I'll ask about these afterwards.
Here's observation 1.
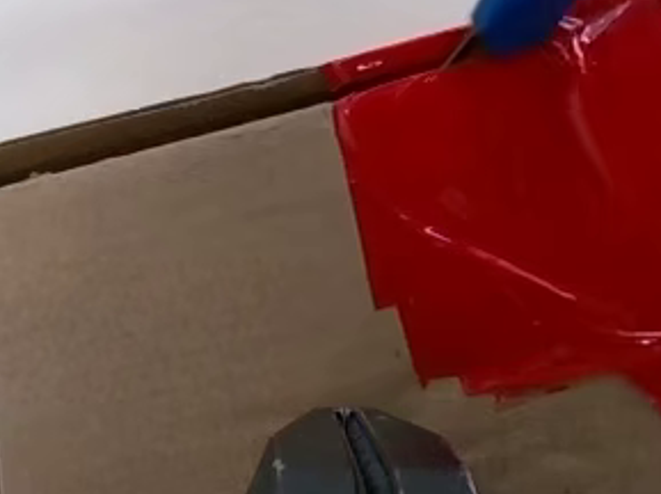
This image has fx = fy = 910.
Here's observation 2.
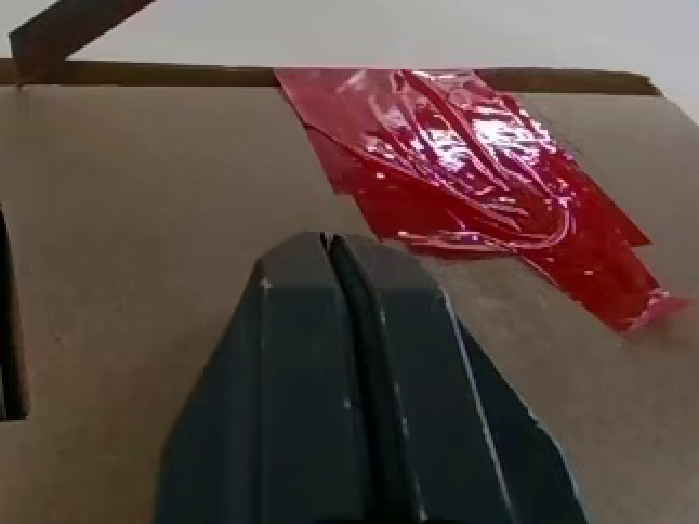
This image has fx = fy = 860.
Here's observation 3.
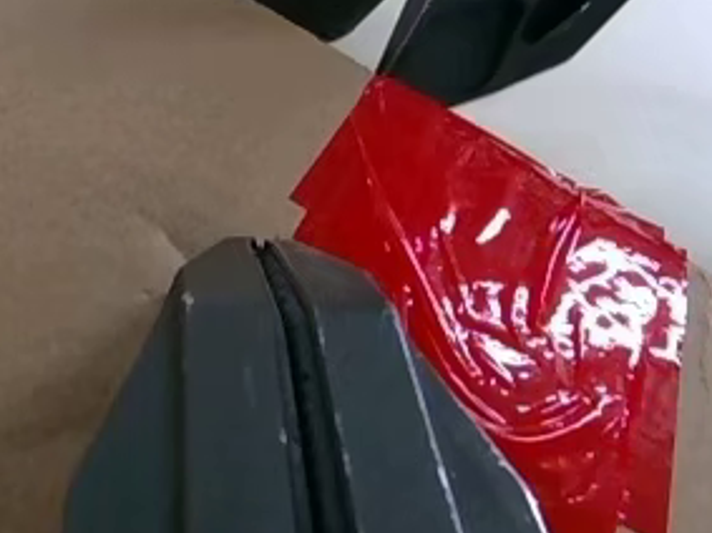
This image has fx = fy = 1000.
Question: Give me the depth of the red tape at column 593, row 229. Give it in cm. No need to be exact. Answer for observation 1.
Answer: 11 cm

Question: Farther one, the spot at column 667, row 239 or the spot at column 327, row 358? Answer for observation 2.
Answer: The spot at column 667, row 239

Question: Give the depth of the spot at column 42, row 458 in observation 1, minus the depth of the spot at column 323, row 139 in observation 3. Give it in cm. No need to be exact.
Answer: -2 cm

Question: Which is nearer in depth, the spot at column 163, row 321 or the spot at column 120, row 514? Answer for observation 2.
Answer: The spot at column 120, row 514

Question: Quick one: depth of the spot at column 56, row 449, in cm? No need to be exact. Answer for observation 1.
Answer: 10 cm

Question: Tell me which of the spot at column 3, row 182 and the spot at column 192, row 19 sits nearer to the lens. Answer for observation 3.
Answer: The spot at column 3, row 182

